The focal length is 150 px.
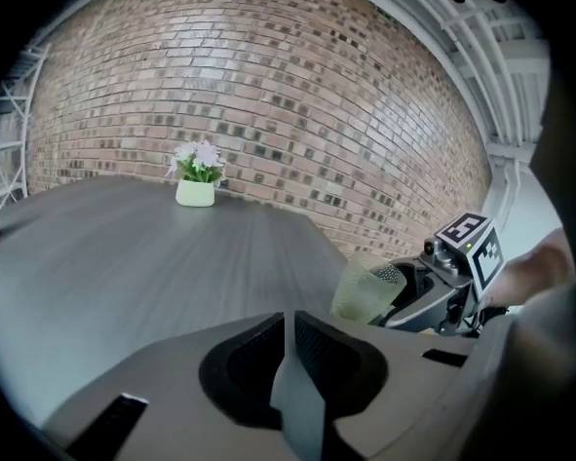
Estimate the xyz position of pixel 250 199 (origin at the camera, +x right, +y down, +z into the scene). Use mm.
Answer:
(-179, -152, 695)

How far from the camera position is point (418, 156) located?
2.444 feet

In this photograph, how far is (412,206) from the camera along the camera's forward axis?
35.35 inches

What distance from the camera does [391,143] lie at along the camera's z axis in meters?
0.688

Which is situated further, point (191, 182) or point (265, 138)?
point (265, 138)

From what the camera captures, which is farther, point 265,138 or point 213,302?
point 265,138

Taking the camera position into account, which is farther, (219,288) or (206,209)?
(206,209)

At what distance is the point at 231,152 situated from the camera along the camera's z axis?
1.950 ft

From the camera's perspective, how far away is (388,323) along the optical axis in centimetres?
10.7

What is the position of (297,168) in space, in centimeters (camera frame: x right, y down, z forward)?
(4.6, -29.9, 67.4)

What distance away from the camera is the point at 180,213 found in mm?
349

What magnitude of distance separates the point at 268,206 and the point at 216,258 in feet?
1.638

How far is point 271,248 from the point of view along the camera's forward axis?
336mm

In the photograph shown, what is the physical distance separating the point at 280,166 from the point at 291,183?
10.0cm

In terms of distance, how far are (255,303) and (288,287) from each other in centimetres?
6.8

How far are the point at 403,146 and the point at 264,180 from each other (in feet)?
2.856

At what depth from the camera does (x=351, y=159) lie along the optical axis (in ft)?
2.285

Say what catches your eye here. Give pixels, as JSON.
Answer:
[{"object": "cup", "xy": [364, 289]}]
